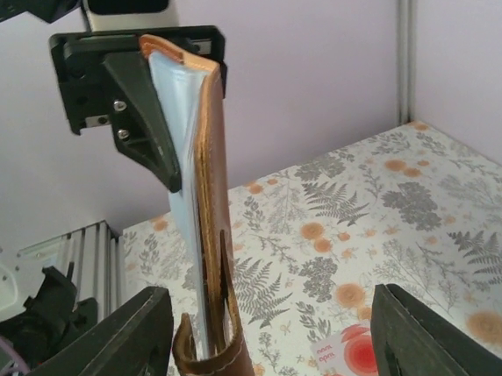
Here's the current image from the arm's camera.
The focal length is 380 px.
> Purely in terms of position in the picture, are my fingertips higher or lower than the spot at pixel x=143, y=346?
Higher.
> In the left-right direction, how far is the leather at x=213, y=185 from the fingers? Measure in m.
0.017m to the left.
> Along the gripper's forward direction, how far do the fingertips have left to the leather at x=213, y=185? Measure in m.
0.020m.
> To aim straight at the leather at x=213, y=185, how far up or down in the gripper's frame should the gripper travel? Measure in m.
0.024m up.
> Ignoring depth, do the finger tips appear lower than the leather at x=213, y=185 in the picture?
Yes.
